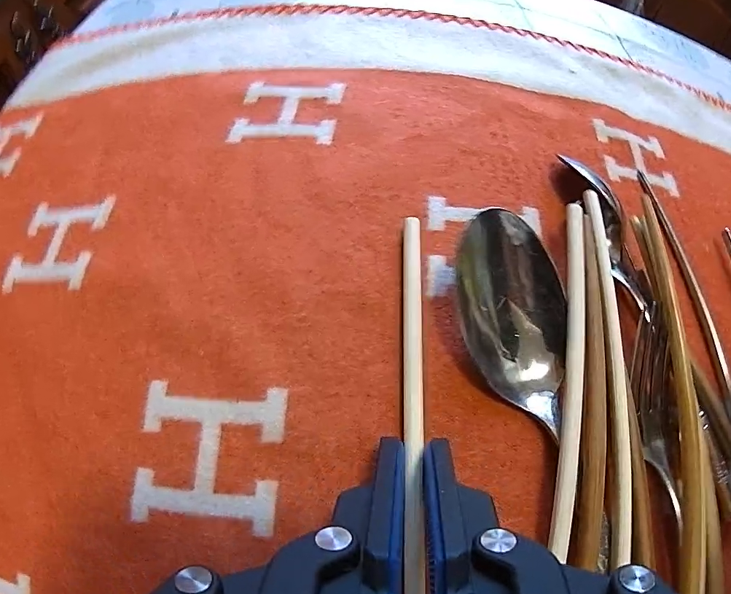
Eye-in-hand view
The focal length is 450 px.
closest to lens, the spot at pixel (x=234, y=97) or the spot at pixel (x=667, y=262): The spot at pixel (x=667, y=262).
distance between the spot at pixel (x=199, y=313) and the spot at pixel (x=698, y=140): 29.3cm.
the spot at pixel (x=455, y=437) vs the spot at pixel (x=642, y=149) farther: The spot at pixel (x=642, y=149).
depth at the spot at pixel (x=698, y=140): 21.4cm.
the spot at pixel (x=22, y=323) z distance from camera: 13.7cm.
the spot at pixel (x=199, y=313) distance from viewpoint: 14.2cm.
